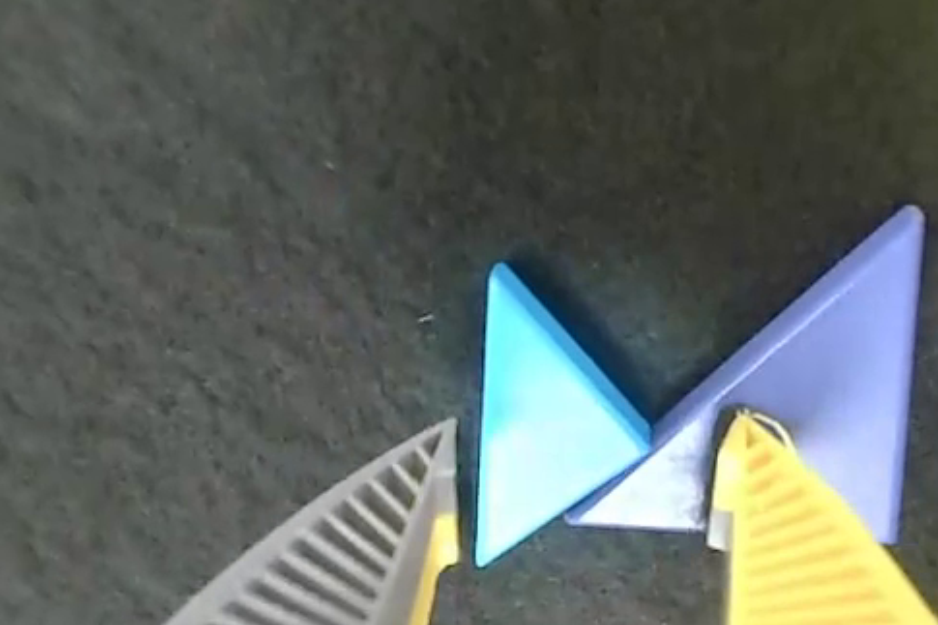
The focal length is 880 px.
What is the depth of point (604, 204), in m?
0.115
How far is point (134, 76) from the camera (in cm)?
12.1
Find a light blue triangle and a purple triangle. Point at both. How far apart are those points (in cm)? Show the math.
Light blue triangle: pixel (542, 413), depth ≈ 12.0 cm
Purple triangle: pixel (842, 372), depth ≈ 11.4 cm
Offset across the image ≈ 3.9 cm
Depth offset = 12.0 − 11.4 = 0.6 cm
Distance = √(offset across the image² + depth offset²) = √(3.9² + 0.6²) = 3.9 cm
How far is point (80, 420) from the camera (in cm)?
14.2
